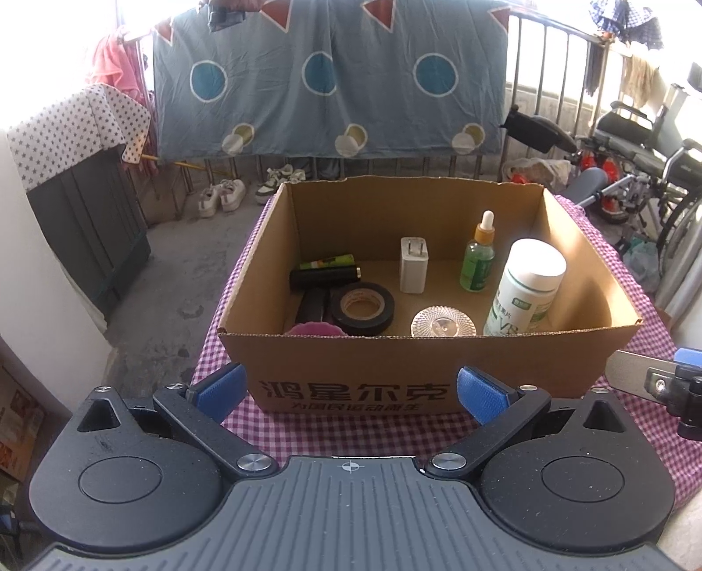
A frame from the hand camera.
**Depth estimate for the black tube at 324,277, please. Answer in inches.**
It's roughly 13.9 in from the lens.

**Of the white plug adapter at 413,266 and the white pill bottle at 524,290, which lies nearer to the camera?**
Closer: the white pill bottle

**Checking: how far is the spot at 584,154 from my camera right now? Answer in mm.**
It's about 1088 mm away.

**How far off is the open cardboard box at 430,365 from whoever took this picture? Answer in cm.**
About 19.7 cm from the camera.

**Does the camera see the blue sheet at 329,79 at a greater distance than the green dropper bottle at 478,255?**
Yep.

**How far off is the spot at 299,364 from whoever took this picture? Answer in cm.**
20.2 cm or so.

